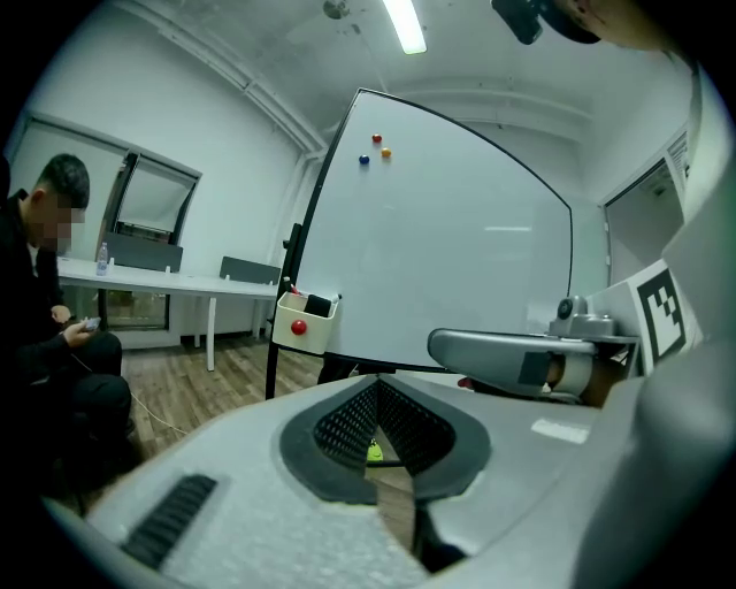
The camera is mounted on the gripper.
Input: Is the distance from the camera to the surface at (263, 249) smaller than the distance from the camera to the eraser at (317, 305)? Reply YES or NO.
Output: NO
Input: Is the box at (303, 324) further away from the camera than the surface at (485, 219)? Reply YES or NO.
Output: NO
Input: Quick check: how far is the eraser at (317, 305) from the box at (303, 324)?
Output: I get 5.1 cm.
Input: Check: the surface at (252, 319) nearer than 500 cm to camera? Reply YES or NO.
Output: YES
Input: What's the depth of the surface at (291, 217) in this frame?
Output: Somewhere near 225.5 cm.
